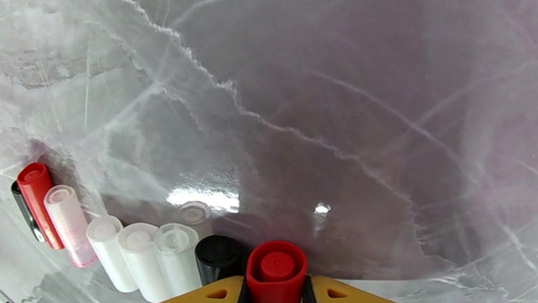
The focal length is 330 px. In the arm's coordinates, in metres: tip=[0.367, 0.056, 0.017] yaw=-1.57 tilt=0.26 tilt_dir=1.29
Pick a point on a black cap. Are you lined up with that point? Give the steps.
Black cap: at (217, 257)
Where the gripper would land: (282, 288)
Offset right in the picture ≈ -0.020 m
Offset up in the picture ≈ 0.009 m
Picture right, in the arm's axes = (cos(yaw), sin(yaw)) = (cos(-1.57), sin(-1.57)) = (0.001, -1.000)
Picture up, in the arm's axes = (-sin(yaw), cos(yaw)) = (1.000, 0.001)
Move = offset right × picture right + offset up × picture up = -0.020 × (0.001, -1.000) + 0.009 × (1.000, 0.001) = (0.009, 0.020) m
Target = tip + move = (0.367, 0.056) + (0.009, 0.020) = (0.376, 0.076) m
Distance to move = √(0.009² + 0.020²) = 0.022 m
Lined up (within 0.02 m)? 0.022 ≥ 0.02, so no
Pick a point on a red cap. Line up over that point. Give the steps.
Red cap: at (275, 267)
Where the gripper would land: (282, 288)
Offset right in the picture ≈ -0.002 m
Offset up in the picture ≈ 0.012 m
Picture right, in the arm's axes = (cos(yaw), sin(yaw)) = (cos(-1.57), sin(-1.57)) = (0.001, -1.000)
Picture up, in the arm's axes = (-sin(yaw), cos(yaw)) = (1.000, 0.001)
Move = offset right × picture right + offset up × picture up = -0.002 × (0.001, -1.000) + 0.012 × (1.000, 0.001) = (0.012, 0.002) m
Target = tip + move = (0.367, 0.056) + (0.012, 0.002) = (0.379, 0.058) m
Distance to move = √(0.012² + 0.002²) = 0.012 m
Lined up already (within 0.02 m)? 0.012 < 0.02, so yes
